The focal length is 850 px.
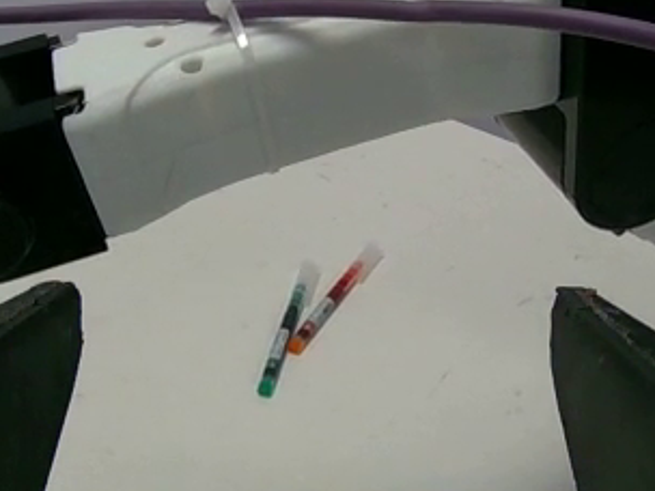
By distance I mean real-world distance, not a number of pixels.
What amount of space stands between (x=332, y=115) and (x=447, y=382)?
0.346 m

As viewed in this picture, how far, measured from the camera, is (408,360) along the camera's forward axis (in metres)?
0.620

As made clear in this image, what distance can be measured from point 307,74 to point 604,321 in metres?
0.186

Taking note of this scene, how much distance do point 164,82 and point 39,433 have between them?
0.165 metres

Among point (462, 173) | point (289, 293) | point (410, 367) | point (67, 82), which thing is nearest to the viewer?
point (67, 82)

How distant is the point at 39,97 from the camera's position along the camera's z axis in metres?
0.286

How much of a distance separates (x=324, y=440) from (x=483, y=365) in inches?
5.48

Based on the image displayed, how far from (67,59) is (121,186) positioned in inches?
2.00

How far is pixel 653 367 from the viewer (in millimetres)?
103

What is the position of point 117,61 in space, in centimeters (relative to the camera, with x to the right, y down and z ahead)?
(-7.1, -6.3, 28.7)

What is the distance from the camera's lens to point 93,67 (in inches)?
11.27

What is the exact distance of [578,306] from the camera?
0.133 metres

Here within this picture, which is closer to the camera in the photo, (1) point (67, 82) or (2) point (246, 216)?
(1) point (67, 82)

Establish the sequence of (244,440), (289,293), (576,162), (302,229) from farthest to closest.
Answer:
(302,229), (289,293), (244,440), (576,162)

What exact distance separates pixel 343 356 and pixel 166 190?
34.6 centimetres

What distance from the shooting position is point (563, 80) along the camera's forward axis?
312 millimetres

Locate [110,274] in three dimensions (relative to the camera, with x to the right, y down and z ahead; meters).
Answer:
(-0.169, 0.022, 0.666)

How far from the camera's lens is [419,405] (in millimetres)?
586

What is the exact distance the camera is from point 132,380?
58.2 cm

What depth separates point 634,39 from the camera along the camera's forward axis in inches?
10.74

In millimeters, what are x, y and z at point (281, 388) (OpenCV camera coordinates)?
(-32, 98, 588)

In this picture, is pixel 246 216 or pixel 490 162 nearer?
pixel 246 216

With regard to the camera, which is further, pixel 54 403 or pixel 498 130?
pixel 498 130
